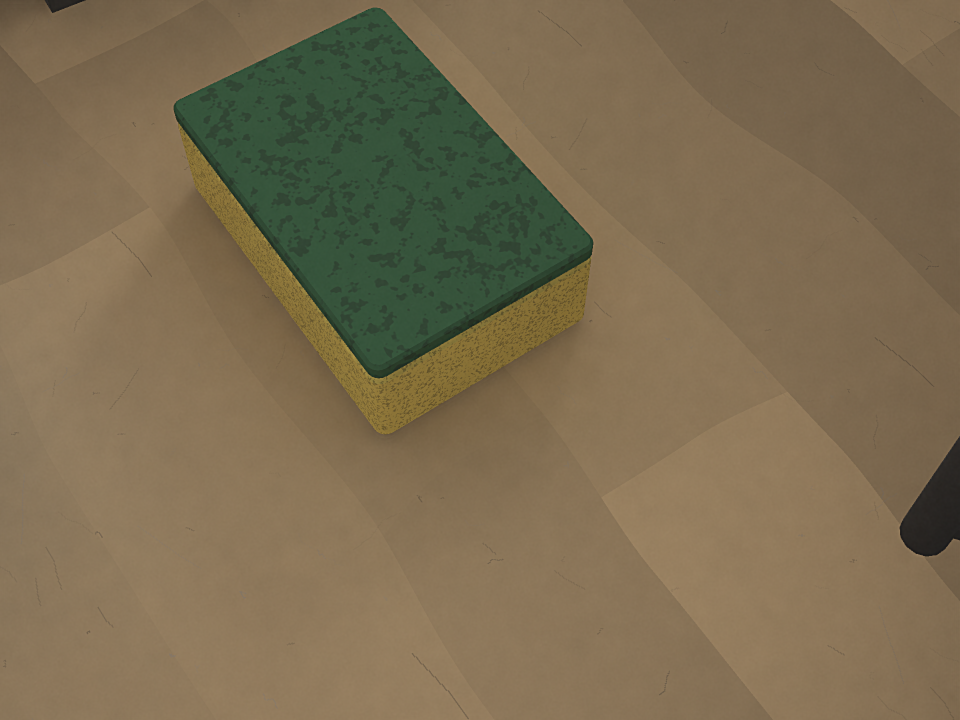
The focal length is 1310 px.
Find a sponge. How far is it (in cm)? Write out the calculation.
Position in the image: (385, 215)
Opposite edges: (275, 53), (506, 364)
Size in the image = √((506 - 275)² + (364 - 53)²) = 387 px
True size ≈ 11.6 cm
Depth = focal length · true size / size in the image = 1310 · 11.6 / 387 = 39.3 cm
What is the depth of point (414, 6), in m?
0.453
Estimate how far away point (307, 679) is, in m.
0.330
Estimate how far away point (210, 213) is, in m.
0.406
